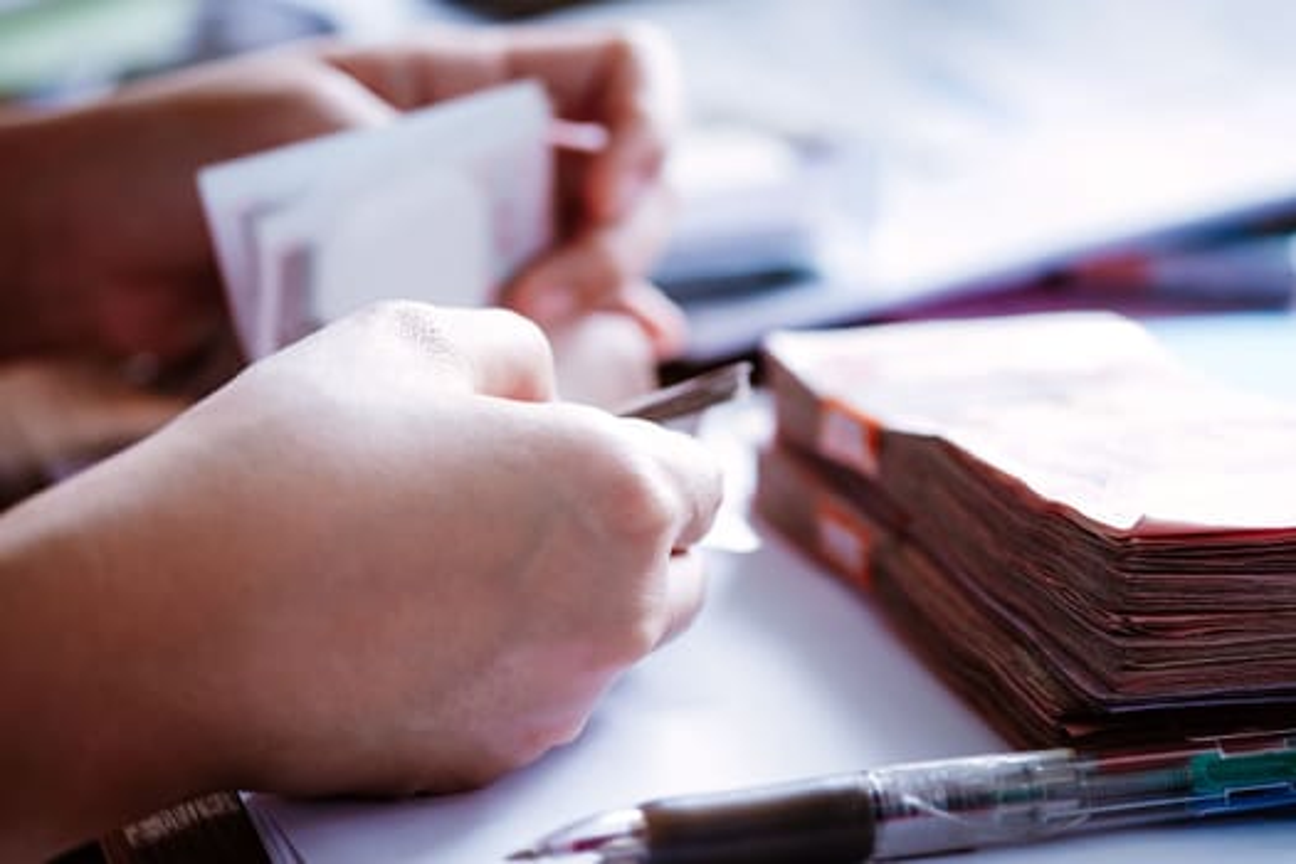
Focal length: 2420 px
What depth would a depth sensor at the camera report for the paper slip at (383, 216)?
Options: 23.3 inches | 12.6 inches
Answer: 23.3 inches
